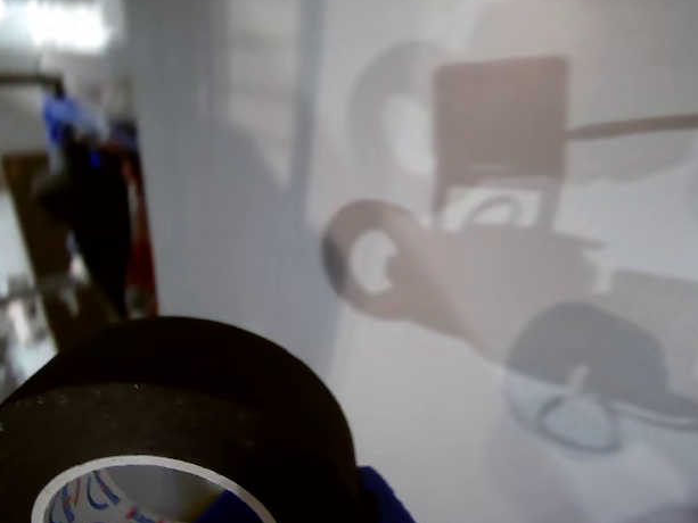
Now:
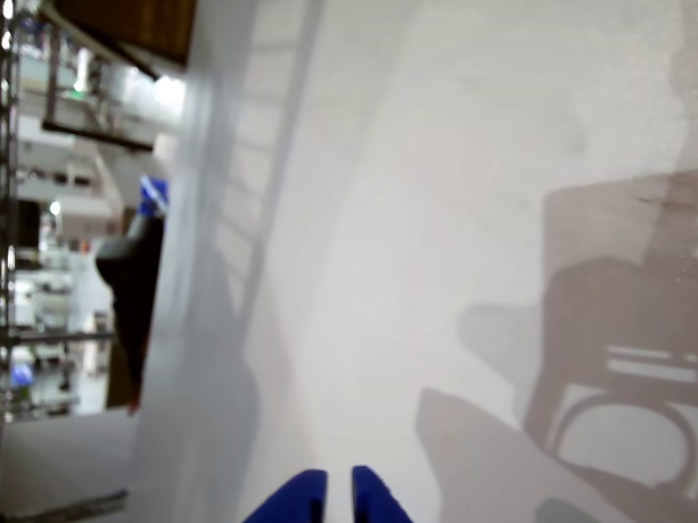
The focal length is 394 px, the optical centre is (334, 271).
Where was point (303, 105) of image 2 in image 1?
out of view
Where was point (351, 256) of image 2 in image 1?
[454, 47]
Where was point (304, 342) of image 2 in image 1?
[395, 166]
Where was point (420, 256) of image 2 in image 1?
[552, 13]
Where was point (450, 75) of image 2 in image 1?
out of view
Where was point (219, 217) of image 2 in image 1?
[239, 77]
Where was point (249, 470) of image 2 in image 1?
[337, 315]
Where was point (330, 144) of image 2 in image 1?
out of view
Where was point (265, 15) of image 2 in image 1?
out of view
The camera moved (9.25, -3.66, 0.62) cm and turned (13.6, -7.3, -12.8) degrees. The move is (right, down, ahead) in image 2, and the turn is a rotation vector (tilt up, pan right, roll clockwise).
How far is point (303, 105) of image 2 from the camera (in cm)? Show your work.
Same point in image 1: out of view, so can't triangulate
Estimated depth ≈ 22.3 cm
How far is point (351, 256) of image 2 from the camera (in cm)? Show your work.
Same point in image 1: (454, 47)
Lens distortion: small
Without the rotation = (454, 47) rotated by (-13.6, 7.3, 12.8) degrees = (533, 184)
Disparity in x = 533 - 351 = 182 px
Pixels from centre = 533 - 334 = 199 px
Depth = (focal length * move right - pixels from centre * move ahead) / disparity = (394 * 9.25 - 199 * 0.62) / 182 = (3644.5 - 123.38) / 182 = 3521.12 / 182 = 19.3 cm
